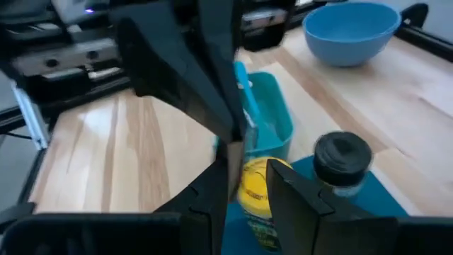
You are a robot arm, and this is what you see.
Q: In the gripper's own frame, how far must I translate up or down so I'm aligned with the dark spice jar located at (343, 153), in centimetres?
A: down 2.9 cm
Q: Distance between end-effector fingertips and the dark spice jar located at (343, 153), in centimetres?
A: 11.4 cm
